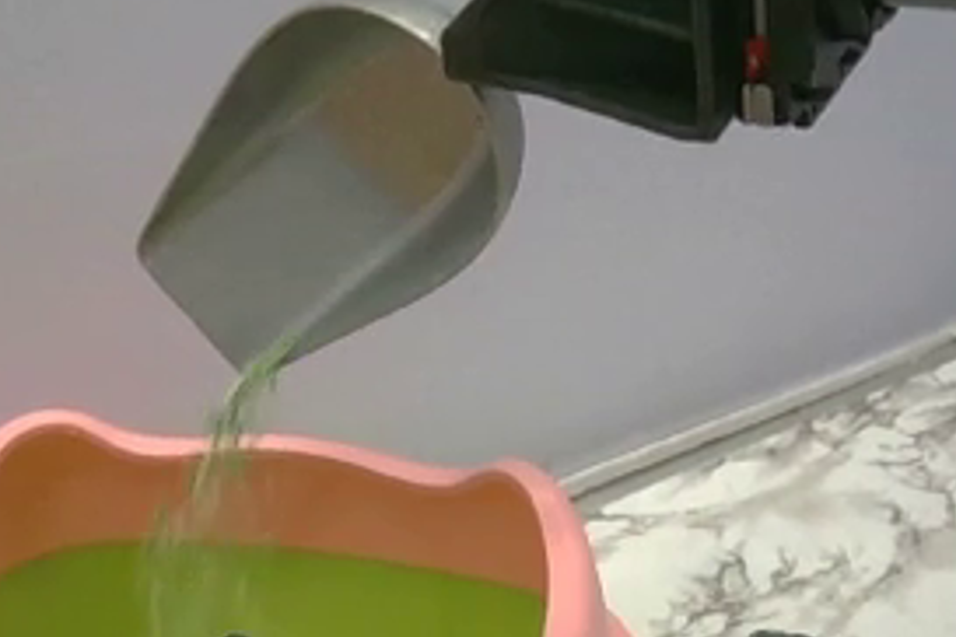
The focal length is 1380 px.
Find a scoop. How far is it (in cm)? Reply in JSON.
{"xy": [344, 176], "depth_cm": 38.6}
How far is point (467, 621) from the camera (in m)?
0.565
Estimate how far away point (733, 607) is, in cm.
68.0
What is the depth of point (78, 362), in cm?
56.0
